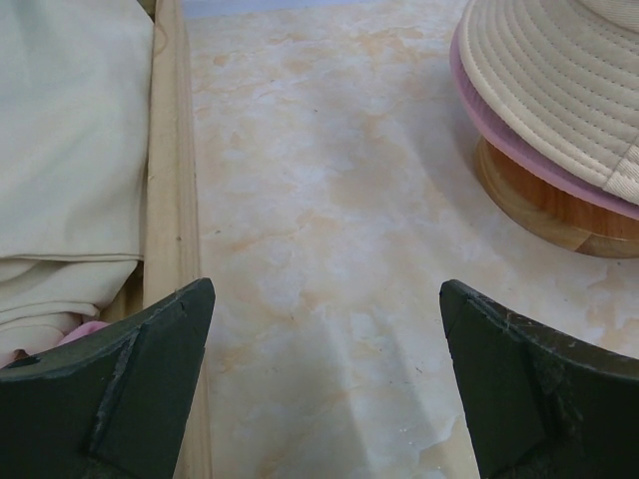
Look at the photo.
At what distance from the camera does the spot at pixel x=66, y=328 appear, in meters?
About 0.160 meters from the camera.

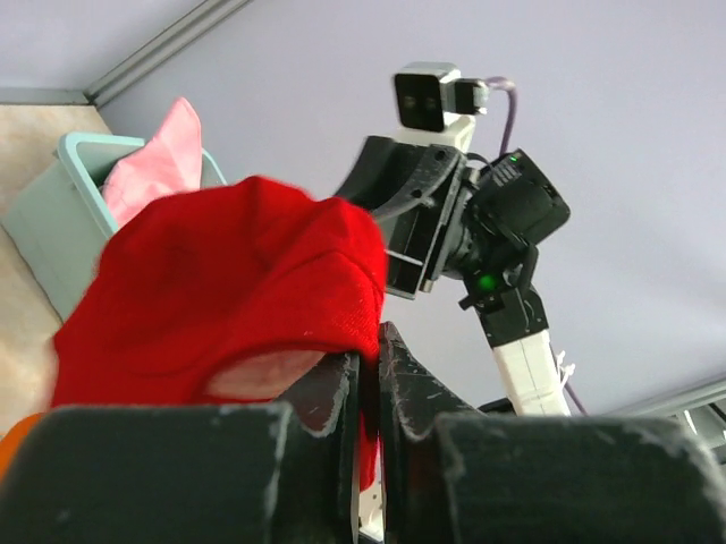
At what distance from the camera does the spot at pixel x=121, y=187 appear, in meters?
About 0.560 meters from the camera.

